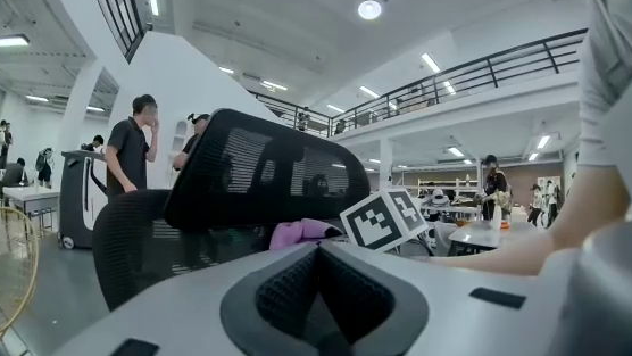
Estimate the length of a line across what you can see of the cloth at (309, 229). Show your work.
Real span: about 9.6 cm
Opposite edges: (272, 237), (332, 225)
Span in pixels = sqrt((332 - 272)^2 + (237 - 225)^2) = 61 px
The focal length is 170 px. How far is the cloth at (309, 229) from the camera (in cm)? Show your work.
Depth = focal length * real span / span in pixels = 170 * 9.6 / 61 = 26.8 cm
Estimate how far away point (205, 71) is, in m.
2.601
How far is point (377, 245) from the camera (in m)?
0.158
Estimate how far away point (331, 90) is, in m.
6.836
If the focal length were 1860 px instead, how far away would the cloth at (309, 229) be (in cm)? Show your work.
Depth = focal length * real span / span in pixels = 1860 * 9.6 / 61 = 292.7 cm
